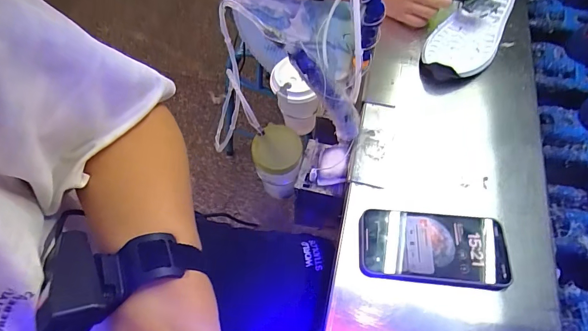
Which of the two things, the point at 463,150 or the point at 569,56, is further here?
the point at 569,56

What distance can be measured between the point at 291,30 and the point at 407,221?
1.695ft

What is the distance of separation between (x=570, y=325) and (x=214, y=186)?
108.2cm

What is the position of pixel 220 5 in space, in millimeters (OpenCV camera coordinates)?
(-90, -196, 442)

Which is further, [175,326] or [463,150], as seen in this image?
[463,150]

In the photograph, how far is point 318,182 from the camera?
0.545 metres

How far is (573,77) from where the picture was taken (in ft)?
2.099

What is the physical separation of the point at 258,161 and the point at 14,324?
35.4 centimetres

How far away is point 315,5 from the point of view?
0.750 meters

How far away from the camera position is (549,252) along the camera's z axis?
451 millimetres

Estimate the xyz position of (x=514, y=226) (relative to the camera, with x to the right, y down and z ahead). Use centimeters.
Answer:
(26.6, 7.3, 46.0)

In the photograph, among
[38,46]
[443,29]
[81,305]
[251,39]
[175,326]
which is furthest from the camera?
[251,39]

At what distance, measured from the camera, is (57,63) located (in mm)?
200

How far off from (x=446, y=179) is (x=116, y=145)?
398 mm

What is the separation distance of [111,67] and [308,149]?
1.191 feet

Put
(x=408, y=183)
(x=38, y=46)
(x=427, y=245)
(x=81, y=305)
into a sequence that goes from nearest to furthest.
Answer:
(x=38, y=46)
(x=81, y=305)
(x=427, y=245)
(x=408, y=183)

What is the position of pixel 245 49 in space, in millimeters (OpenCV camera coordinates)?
(-122, -290, 909)

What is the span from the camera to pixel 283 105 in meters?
0.647

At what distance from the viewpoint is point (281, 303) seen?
0.553 m

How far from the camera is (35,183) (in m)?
0.233

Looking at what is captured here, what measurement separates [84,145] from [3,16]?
130mm

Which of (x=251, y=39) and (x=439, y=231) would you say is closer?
(x=439, y=231)

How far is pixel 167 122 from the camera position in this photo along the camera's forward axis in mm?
339
